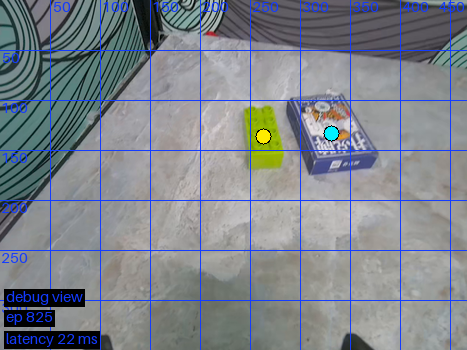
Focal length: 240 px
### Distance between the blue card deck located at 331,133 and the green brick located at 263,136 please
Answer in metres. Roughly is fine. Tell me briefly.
approx 0.07 m

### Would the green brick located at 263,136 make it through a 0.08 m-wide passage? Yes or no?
yes

